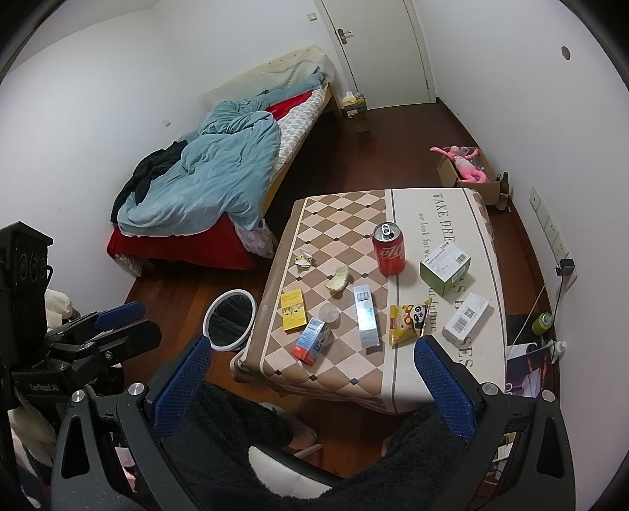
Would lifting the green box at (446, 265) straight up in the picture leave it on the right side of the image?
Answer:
yes
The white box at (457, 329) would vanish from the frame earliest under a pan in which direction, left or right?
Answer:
left
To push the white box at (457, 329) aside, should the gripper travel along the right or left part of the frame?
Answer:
right
